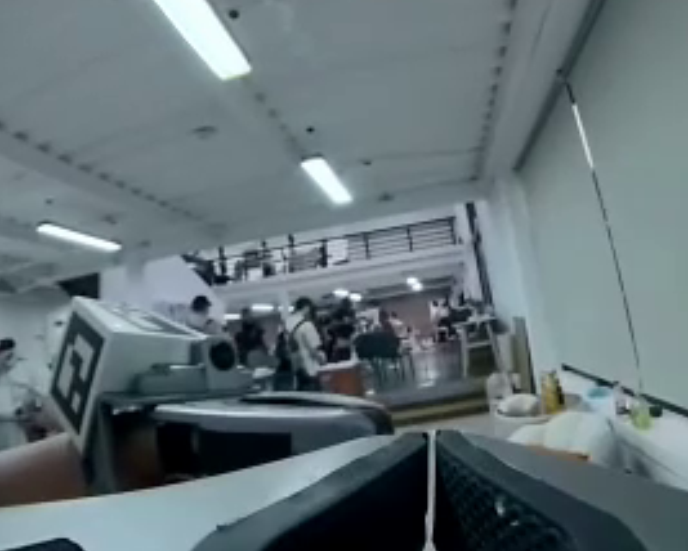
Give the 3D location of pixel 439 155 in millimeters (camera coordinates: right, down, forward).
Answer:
(918, -1188, 3647)

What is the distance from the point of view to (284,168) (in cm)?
354.9

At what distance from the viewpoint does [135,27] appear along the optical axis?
5.843ft

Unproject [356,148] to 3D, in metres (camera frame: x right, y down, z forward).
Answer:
(0.093, -1.144, 3.406)

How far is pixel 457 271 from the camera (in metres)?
4.41

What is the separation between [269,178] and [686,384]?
3576 mm

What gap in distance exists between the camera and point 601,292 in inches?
79.34

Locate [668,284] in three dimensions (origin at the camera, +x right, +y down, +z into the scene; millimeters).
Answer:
(1378, 65, 1315)

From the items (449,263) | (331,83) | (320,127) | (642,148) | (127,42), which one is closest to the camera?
(642,148)

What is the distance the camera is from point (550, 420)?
6.192 feet

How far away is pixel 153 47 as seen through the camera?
195.3 centimetres

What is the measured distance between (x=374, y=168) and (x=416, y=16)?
1.86 meters

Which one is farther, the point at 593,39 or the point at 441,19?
the point at 441,19

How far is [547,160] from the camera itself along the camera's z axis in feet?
8.38

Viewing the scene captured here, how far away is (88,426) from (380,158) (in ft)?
12.04

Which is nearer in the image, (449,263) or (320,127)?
(320,127)

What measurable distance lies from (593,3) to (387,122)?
6.095 ft

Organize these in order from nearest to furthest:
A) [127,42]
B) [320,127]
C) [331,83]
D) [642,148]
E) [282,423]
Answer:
[282,423], [642,148], [127,42], [331,83], [320,127]

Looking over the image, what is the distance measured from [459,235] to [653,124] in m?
3.09

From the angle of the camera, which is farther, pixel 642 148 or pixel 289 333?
pixel 289 333

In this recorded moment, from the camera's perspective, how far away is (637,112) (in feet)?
4.29

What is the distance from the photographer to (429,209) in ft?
13.09

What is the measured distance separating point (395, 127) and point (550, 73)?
1.38 meters
